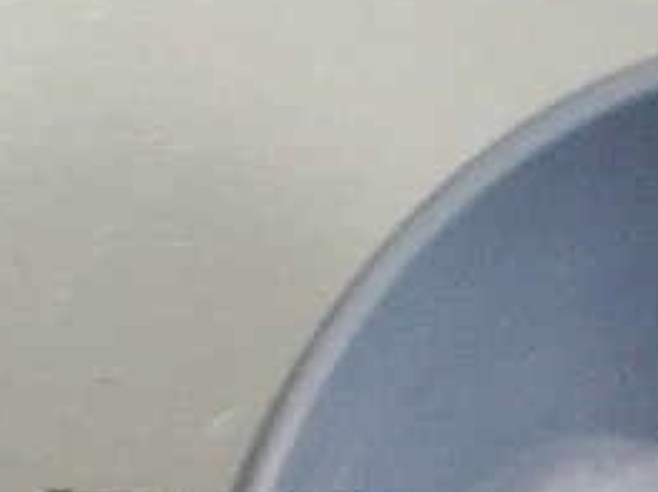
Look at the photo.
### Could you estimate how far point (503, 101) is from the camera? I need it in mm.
about 284 mm

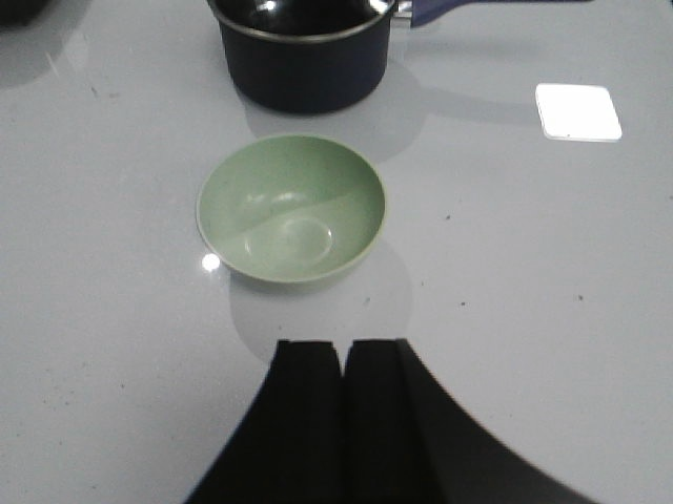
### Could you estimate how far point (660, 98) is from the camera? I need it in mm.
about 553 mm

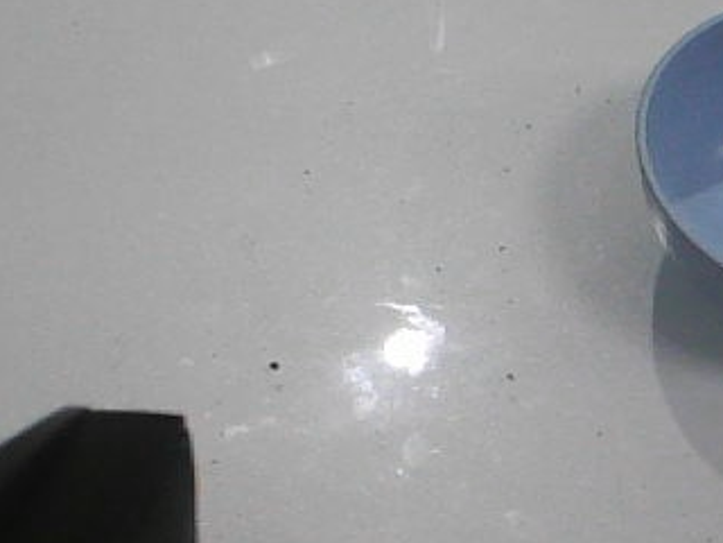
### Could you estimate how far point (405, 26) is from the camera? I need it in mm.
about 457 mm

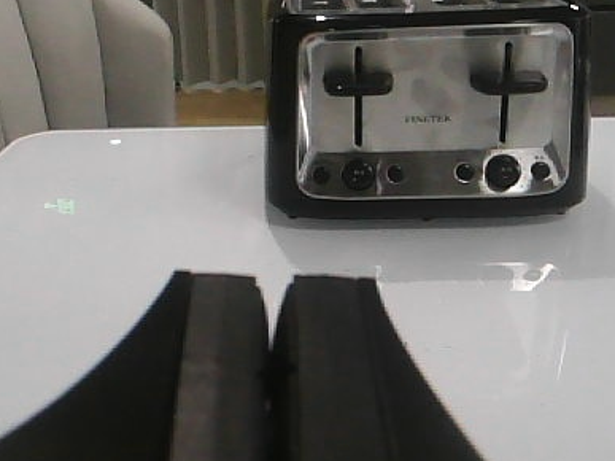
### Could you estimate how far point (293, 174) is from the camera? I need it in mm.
about 631 mm

